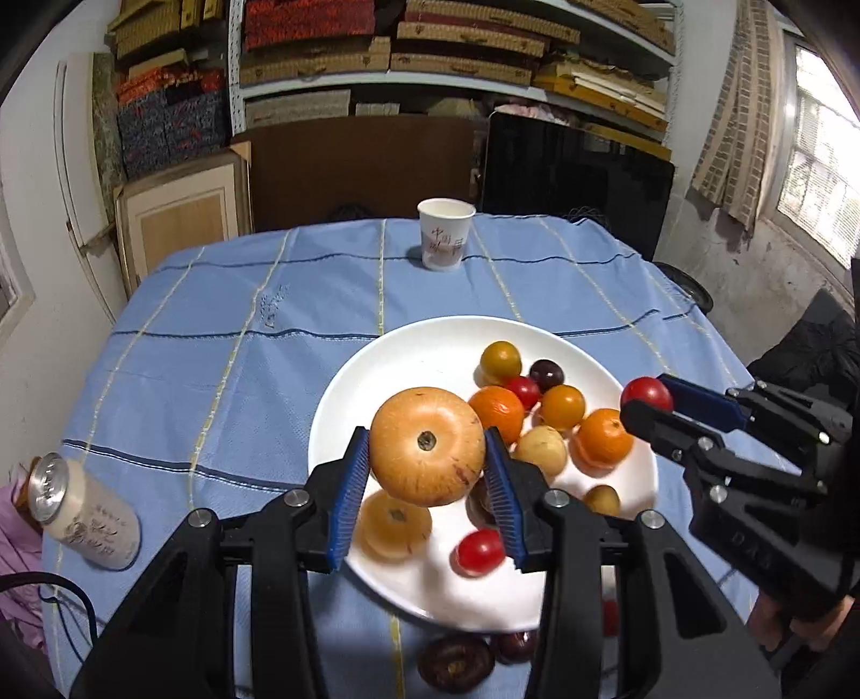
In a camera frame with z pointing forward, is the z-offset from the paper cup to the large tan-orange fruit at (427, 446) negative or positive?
Negative
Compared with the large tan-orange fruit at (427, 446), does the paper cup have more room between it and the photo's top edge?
No
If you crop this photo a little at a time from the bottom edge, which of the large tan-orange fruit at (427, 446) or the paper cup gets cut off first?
The large tan-orange fruit
